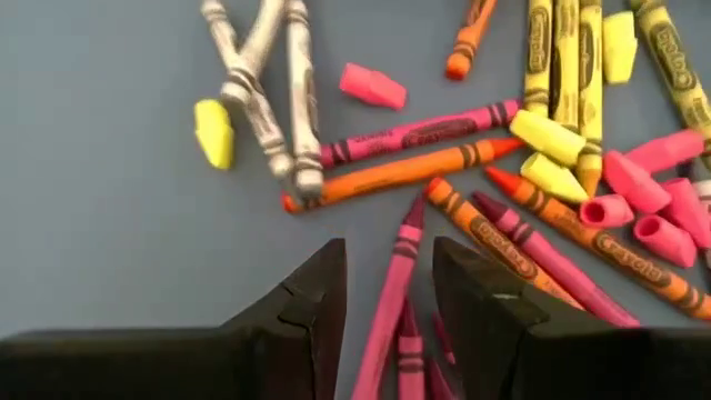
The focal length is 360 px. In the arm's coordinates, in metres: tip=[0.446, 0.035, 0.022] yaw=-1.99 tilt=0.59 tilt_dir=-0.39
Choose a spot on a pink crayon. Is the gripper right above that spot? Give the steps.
Pink crayon: at (391, 293)
Going straight down, the gripper lands at: (384, 263)
Error right in the picture: about 0.001 m
Error up in the picture: about -0.010 m
Picture right, in the arm's axes = (cos(yaw), sin(yaw)) = (cos(-1.99), sin(-1.99)) = (-0.407, -0.913)
Picture up, in the arm's axes = (-sin(yaw), cos(yaw)) = (0.913, -0.407)
Move = error right * picture right + error up * picture up = 0.001 * (-0.407, -0.913) + (-0.010) * (0.913, -0.407) = (-0.010, 0.003) m
New position = tip + move = (0.446, 0.035) + (-0.010, 0.003) = (0.436, 0.038) m
Distance to move = sqrt((-0.010)^2 + 0.003^2) = 0.010 m
Lined up (within 0.02 m)? 0.010 < 0.02, so yes
